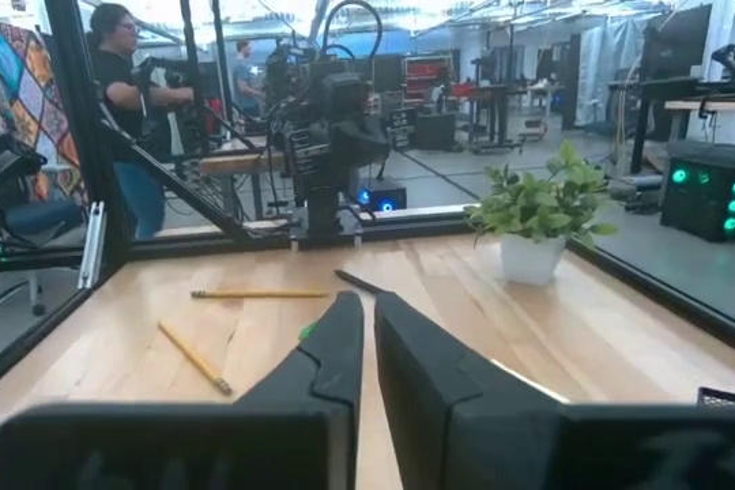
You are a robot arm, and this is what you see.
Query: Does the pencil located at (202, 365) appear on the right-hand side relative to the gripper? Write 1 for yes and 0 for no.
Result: 0
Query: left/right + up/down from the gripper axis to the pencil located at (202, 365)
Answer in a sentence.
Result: It's 13.7 cm to the left and 21.3 cm down in the gripper's frame.
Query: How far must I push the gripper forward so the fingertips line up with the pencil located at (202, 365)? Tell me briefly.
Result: About 27.0 cm.
